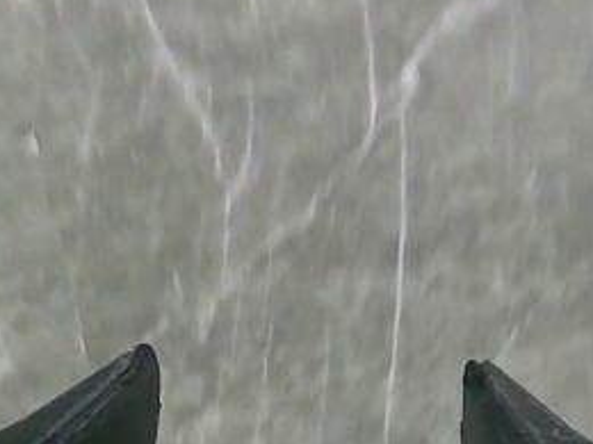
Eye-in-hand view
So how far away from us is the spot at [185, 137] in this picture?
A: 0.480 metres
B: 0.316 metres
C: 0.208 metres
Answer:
A
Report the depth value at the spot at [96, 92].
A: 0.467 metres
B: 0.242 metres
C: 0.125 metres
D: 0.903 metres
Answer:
A
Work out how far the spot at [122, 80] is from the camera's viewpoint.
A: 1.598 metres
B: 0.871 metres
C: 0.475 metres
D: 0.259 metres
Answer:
C
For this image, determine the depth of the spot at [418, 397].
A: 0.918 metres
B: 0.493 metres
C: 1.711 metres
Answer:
B
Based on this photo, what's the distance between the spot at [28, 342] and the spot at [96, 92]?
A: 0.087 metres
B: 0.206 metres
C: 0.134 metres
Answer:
C
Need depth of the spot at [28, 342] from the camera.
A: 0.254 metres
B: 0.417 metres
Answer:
B
